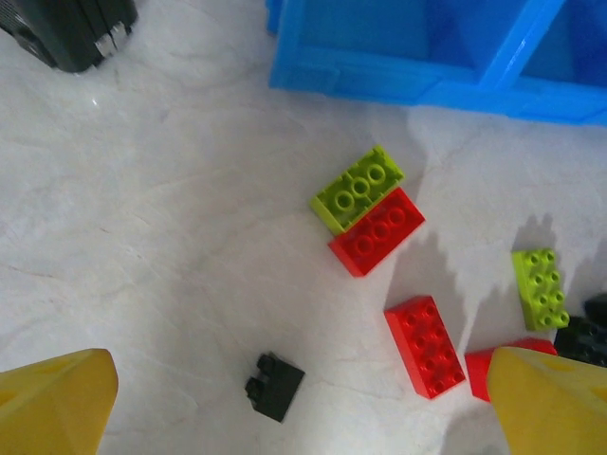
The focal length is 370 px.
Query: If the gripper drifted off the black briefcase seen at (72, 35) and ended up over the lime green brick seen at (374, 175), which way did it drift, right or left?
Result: right
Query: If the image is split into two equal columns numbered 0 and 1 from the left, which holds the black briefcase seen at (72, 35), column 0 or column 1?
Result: column 0
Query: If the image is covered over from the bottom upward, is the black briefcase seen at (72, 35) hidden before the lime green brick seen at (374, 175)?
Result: no
